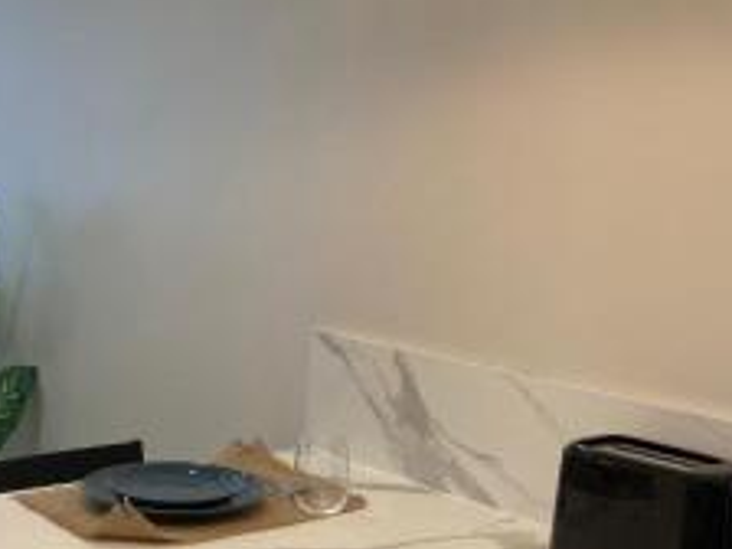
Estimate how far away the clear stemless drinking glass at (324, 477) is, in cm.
189.6
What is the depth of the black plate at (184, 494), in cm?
184.7
